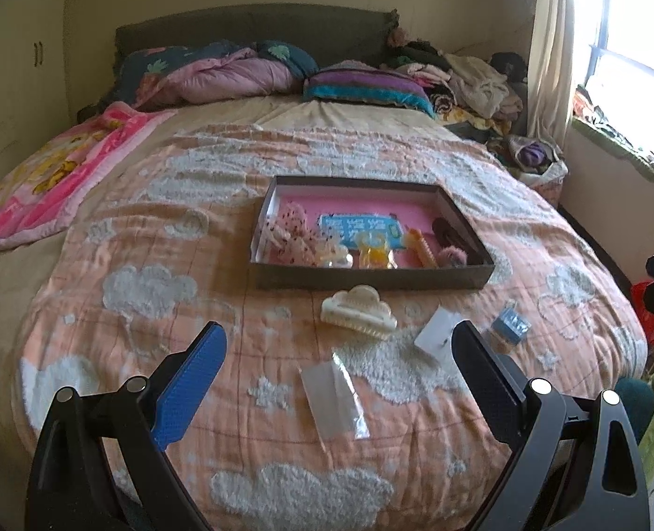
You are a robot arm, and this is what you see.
range to the tray at [370, 277]: 32 cm
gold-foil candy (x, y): not in frame
